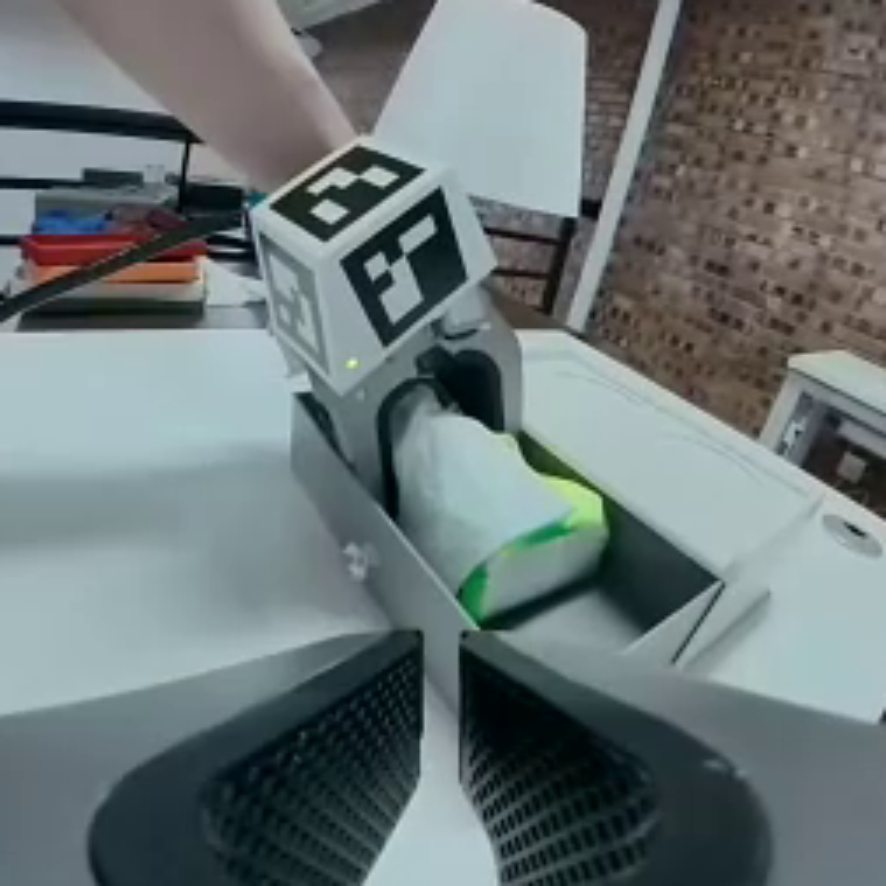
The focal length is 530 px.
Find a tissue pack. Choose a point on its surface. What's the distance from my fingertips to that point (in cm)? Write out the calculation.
Where the fingertips would meet: pixel (405, 621), depth ~ 10.7 cm
Tissue pack: pixel (495, 509), depth ~ 24.0 cm
Ahead = object depth - fingertip depth = 24.0 - 10.7 = 13.3 cm
Right of the fingertips ~ 3.3 cm
Down from the fingertips ~ 1.1 cm
Distance = sqrt(ahead**2 + right**2 + down**2) = sqrt(13.3**2 + 3.3**2 + 1.1**2) = 13.7 cm
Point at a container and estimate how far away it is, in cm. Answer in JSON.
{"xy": [723, 597], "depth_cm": 23.0}
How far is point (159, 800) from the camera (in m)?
0.048
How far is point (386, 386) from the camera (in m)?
0.260
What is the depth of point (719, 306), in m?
2.093
